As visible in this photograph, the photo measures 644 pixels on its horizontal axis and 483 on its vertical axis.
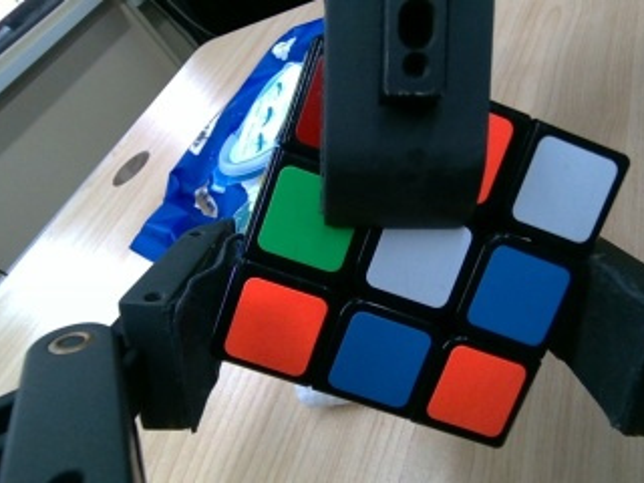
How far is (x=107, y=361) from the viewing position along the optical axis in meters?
0.06

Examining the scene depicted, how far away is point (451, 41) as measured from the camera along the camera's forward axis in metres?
0.06

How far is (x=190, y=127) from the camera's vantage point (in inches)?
17.57

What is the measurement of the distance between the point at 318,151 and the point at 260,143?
191mm

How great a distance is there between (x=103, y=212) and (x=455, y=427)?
421 millimetres

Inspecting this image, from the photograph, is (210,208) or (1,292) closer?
(210,208)

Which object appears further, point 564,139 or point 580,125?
point 580,125

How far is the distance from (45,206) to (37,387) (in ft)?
5.44

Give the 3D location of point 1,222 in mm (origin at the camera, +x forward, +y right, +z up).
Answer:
(1370, -983, 59)

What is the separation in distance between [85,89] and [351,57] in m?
1.78

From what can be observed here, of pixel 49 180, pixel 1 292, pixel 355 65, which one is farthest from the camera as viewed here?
pixel 49 180

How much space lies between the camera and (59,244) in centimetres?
43.4

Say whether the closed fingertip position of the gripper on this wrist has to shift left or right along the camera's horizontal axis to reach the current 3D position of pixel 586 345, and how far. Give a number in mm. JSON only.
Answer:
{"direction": "right", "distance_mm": 36}

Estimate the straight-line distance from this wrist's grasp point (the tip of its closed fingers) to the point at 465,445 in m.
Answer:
0.08

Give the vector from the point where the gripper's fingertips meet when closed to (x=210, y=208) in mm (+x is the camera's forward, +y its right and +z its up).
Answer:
(174, -86, 23)

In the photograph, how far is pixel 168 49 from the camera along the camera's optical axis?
1.78 m

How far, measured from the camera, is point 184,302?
73 millimetres

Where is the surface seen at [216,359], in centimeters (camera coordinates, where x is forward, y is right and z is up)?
(8.7, -2.1, -2.3)

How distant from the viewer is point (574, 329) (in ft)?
0.27

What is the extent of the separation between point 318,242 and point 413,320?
23 mm

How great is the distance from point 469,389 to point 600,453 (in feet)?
0.25

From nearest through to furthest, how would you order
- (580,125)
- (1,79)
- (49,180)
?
(580,125)
(1,79)
(49,180)

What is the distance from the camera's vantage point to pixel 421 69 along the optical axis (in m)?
0.06

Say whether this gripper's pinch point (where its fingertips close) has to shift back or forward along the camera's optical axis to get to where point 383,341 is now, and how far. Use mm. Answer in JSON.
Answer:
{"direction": "back", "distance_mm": 31}

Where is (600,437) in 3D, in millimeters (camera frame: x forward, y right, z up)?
(126, 83, -59)

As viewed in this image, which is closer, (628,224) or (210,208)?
(628,224)

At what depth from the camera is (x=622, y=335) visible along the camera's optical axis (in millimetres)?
71
